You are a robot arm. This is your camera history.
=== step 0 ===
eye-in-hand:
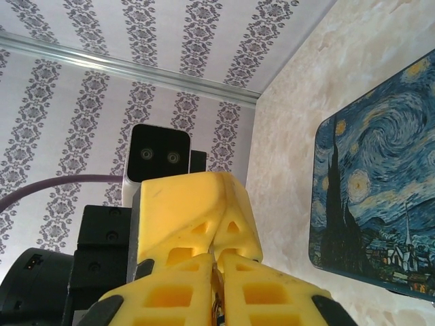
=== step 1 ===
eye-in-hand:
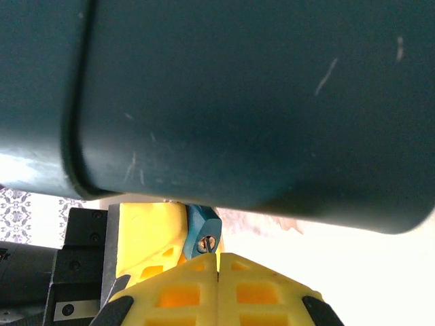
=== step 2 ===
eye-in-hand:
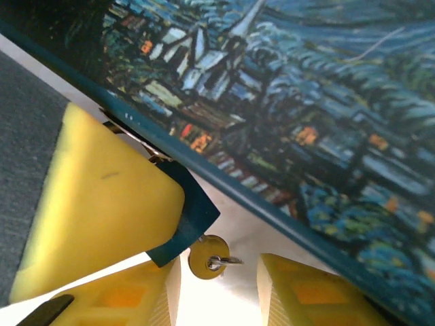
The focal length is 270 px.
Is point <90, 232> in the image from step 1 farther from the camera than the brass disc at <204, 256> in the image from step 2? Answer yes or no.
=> Yes
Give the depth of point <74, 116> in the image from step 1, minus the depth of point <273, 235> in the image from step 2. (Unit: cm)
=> -7.7 centimetres
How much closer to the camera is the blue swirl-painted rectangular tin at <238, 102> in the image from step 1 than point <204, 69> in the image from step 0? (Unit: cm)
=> 70.3 centimetres
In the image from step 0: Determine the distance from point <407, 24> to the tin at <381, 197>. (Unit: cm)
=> Approximately 21.2 centimetres
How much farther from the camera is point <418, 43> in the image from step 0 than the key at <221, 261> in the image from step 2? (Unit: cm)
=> 15.1 centimetres
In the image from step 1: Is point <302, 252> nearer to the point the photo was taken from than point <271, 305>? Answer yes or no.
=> No
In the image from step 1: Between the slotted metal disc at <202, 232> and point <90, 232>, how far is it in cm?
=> Approximately 9.1 centimetres
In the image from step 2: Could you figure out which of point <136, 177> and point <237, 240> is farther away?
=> Point <237, 240>
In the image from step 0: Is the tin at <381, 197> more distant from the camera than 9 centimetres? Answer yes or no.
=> Yes
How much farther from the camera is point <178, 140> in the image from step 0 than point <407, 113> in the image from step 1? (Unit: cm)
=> 14.0 centimetres
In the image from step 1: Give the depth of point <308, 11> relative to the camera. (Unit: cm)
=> Approximately 5.0 centimetres
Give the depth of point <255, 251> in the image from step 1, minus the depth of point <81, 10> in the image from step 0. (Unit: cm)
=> -29.9 centimetres
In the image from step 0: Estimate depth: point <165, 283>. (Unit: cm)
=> Approximately 7.2 centimetres
